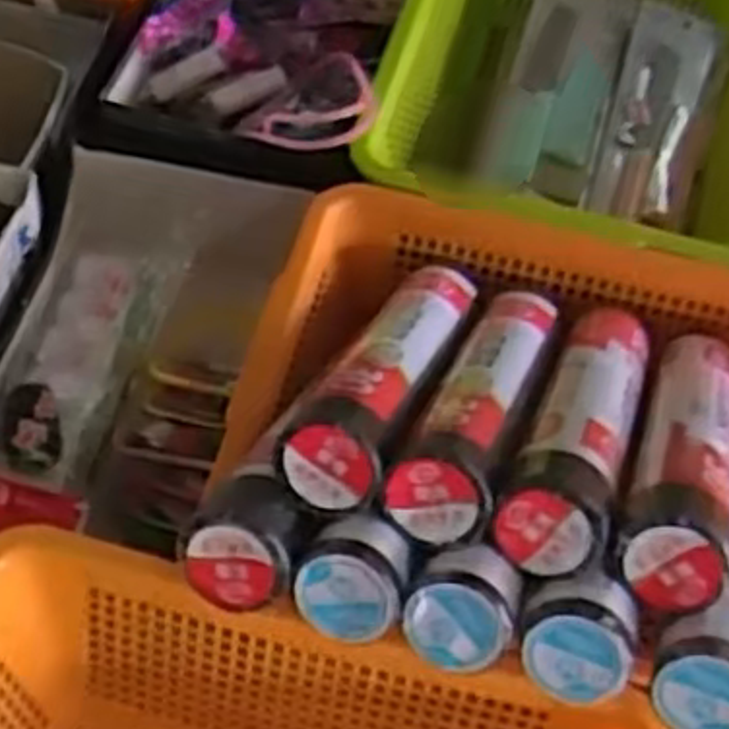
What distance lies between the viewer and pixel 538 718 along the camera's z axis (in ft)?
2.139

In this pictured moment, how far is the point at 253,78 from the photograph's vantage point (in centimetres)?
94.6

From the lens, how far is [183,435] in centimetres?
80.8

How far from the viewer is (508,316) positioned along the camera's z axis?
771mm

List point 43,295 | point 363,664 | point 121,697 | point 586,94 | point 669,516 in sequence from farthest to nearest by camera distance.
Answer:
point 586,94, point 43,295, point 121,697, point 363,664, point 669,516

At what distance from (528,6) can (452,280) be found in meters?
0.414

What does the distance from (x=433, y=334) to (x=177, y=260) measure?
23.9 centimetres

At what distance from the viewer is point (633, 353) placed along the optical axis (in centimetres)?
75.4

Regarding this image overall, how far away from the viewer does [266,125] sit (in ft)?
2.780

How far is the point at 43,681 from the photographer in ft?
2.317

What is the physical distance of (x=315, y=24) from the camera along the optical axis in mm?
985

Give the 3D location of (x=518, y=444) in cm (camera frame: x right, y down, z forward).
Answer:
(7.9, 4.1, 64.9)

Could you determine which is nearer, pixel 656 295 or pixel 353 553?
pixel 353 553

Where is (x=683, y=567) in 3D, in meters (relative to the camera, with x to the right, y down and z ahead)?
(0.149, 0.095, 0.597)

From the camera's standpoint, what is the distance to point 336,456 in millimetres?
606

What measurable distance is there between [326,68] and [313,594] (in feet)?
1.502

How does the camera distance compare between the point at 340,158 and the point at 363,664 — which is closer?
the point at 363,664

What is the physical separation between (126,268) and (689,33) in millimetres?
508

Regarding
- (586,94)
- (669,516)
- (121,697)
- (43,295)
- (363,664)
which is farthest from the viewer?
(586,94)

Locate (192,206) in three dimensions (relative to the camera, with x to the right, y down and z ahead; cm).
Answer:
(-12.0, -11.0, 87.6)

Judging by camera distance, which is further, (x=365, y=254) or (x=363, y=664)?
(x=365, y=254)

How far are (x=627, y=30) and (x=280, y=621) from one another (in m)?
0.627

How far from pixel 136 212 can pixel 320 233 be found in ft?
0.471
